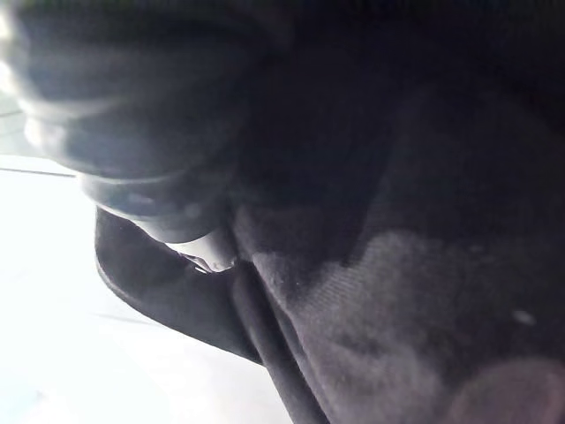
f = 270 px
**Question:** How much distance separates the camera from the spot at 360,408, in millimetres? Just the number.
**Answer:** 73

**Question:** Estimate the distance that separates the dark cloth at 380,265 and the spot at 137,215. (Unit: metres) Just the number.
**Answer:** 0.066

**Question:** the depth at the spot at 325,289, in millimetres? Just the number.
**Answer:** 74

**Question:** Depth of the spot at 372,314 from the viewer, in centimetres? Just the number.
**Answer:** 7.4

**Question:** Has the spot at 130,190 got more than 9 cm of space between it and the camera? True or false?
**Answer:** false

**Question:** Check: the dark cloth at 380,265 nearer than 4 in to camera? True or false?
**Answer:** true

